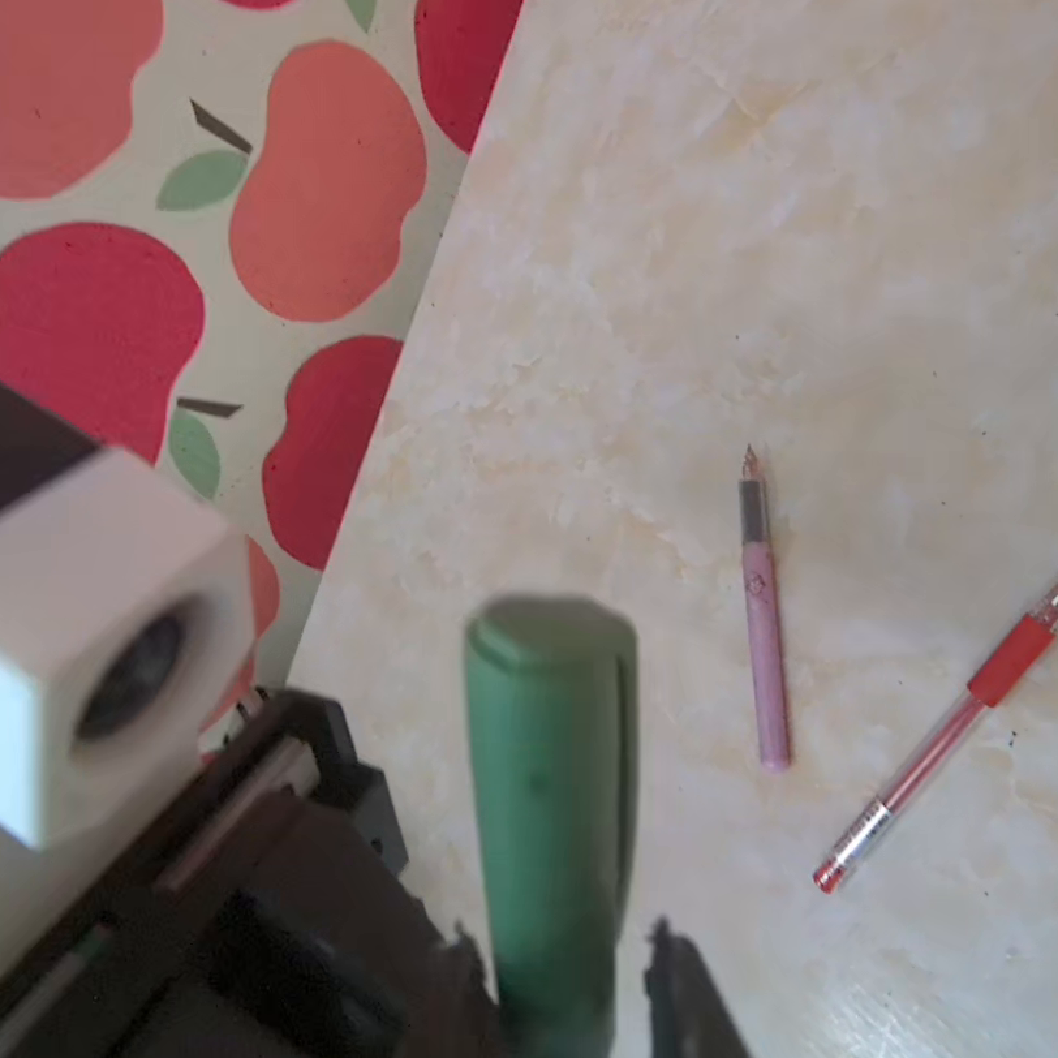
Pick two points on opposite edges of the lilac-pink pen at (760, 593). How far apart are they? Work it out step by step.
True size ≈ 12.3 cm
Edges: (748, 447), (775, 770)
Apparent size = sqrt((775 - 748)^2 + (770 - 447)^2) = 324 px
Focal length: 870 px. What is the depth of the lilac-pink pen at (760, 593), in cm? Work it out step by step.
Depth = focal length * true size / apparent size = 870 * 12.3 / 324 = 33.0 cm
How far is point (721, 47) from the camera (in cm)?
45.6
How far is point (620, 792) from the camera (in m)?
0.08
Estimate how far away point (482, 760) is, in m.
0.08
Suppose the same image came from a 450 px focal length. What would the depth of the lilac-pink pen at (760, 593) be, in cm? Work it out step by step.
Depth = focal length * true size / apparent size = 450 * 12.3 / 324 = 17.1 cm
